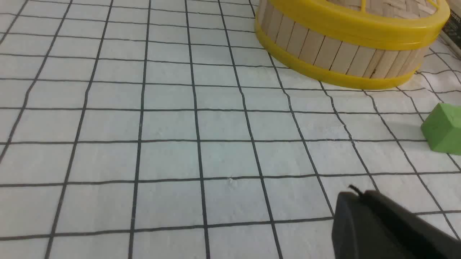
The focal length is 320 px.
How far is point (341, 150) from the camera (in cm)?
29.8
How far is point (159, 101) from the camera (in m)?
0.307
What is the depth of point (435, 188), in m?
0.282
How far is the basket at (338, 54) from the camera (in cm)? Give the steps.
Real size ≈ 18.9 cm
Edges: (261, 44), (430, 44)
Apparent size = 430 − 261 = 169 px
Distance = focal length × real size / apparent size = 320 × 18.9 / 169 = 35.8 cm
